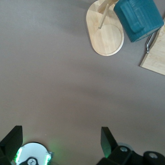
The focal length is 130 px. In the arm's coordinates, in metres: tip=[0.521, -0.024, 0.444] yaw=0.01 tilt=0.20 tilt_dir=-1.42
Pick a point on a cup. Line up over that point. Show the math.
Cup: pixel (138, 15)
Where the gripper would land: (65, 69)
Error right in the image ≈ 0.164 m
Error up in the image ≈ 0.161 m
Image right, in the arm's axes = (cos(yaw), sin(yaw)) = (cos(0.01), sin(0.01)) = (1.000, 0.010)
Image up, in the arm's axes = (-sin(yaw), cos(yaw)) = (-0.010, 1.000)
Move = error right × image right + error up × image up = 0.164 × (1.000, 0.010) + 0.161 × (-0.010, 1.000) = (0.162, 0.163) m
New position = tip + move = (0.521, -0.024) + (0.162, 0.163) = (0.683, 0.139) m
Length of the move = √(0.162² + 0.163²) = 0.230 m
Lined up already (within 0.02 m)? 0.230 ≥ 0.02, so no
